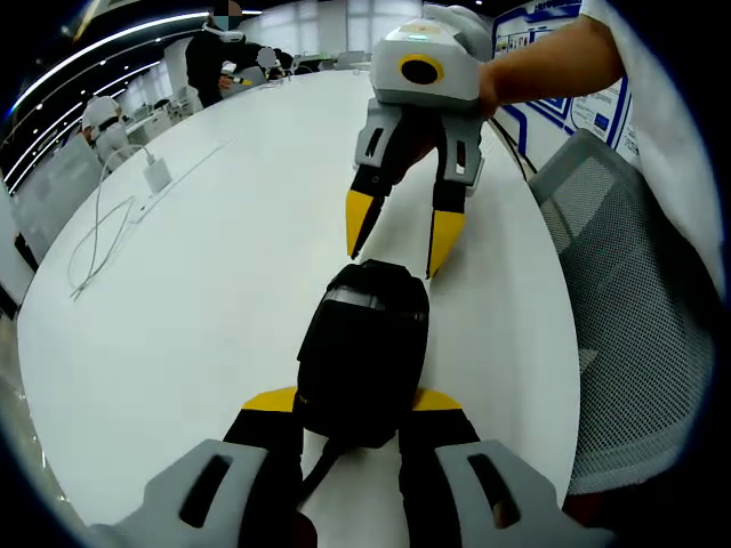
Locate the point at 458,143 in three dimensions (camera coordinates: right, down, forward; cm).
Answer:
(7.4, -10.0, 14.9)

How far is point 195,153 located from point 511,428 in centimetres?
65.5

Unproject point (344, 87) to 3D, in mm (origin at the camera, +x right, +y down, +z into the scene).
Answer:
(-58, -755, 742)

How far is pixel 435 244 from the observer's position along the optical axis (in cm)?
16.2

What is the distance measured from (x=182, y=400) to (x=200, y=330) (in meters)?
0.061

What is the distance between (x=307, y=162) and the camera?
0.316 m

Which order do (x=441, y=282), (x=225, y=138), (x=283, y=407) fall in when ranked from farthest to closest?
(x=225, y=138) > (x=441, y=282) > (x=283, y=407)

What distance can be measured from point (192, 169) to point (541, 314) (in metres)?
0.561

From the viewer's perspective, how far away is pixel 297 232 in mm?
229

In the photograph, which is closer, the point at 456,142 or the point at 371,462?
the point at 371,462

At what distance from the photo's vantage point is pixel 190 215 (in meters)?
0.254

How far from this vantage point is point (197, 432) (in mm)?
117

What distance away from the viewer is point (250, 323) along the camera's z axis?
0.172 m

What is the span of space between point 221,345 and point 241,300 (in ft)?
0.137

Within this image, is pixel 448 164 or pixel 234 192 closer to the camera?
pixel 448 164

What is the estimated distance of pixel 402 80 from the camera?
11.9cm

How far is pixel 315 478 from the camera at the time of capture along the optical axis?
0.341 feet
